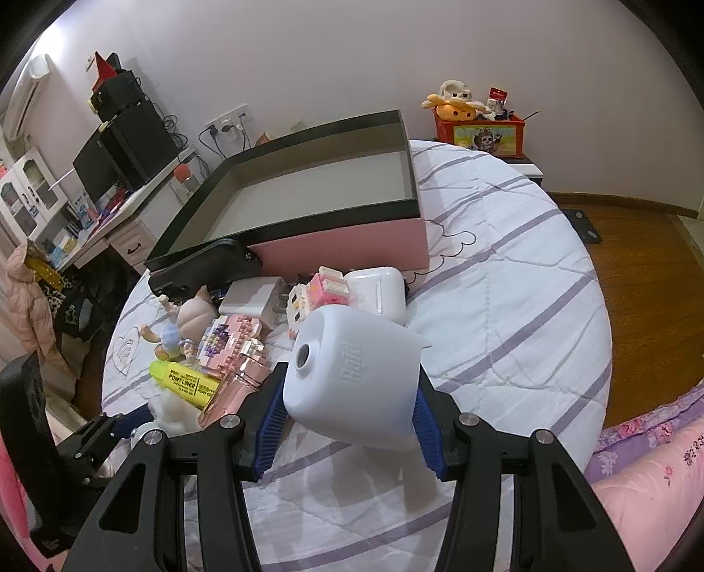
Tell me how far into the scene the bed seen at (506, 308) sits, measured from the camera.
About 6.0 inches from the camera.
So how far away from us is the pink box seen at (343, 247) in this picture?
7.4 inches from the camera.
Between pixel (438, 100) and pixel (155, 366), which is nearer the lens?
Pixel (155, 366), it seems.
Estimate depth: pixel (155, 413).
Approximately 5.4 inches.
I want to know how far pixel (444, 260) is from the camera.
Somewhere near 7.5 inches.
What's the camera depth reading for pixel (562, 374)?
4.6 inches or so.
